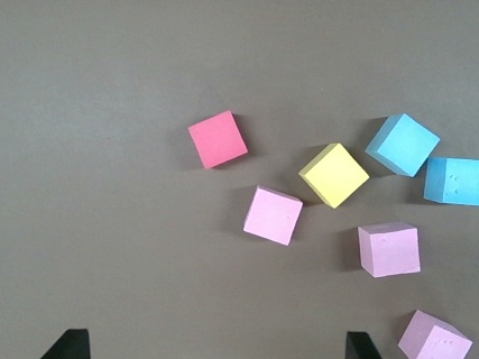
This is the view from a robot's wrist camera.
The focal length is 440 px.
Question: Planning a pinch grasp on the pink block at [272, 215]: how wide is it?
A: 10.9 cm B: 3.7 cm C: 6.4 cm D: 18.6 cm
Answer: C

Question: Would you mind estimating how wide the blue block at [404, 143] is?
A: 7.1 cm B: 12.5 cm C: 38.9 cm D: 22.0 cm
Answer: A

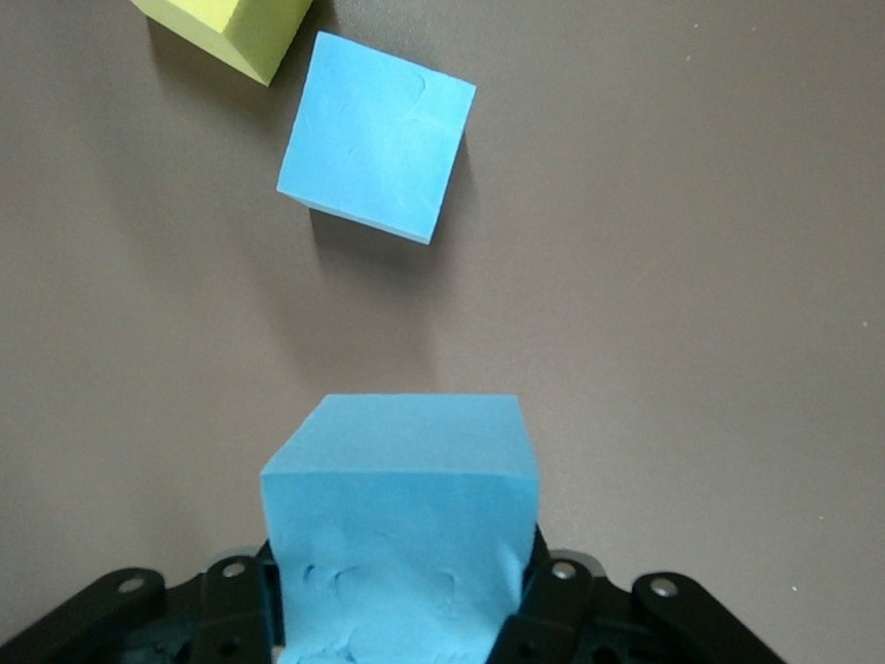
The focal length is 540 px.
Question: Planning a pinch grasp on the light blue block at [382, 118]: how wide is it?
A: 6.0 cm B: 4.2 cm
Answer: A

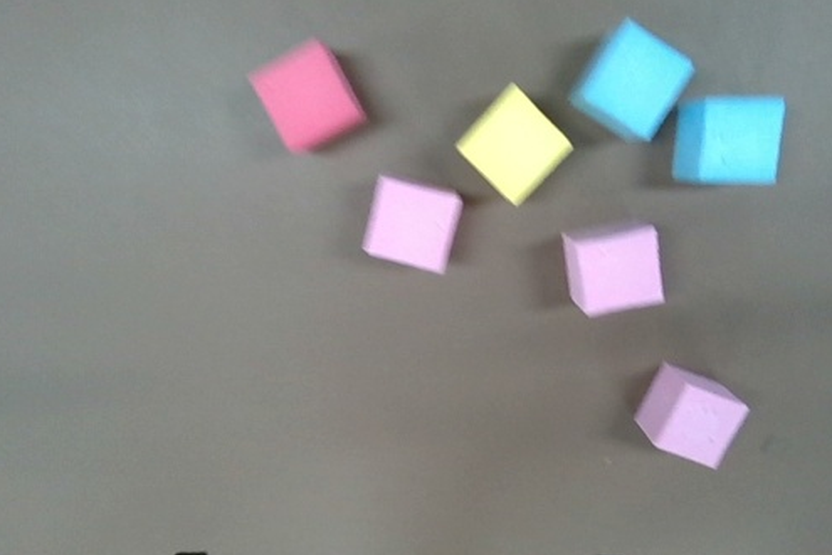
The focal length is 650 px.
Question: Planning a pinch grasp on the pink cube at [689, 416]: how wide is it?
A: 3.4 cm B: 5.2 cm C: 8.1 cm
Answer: C

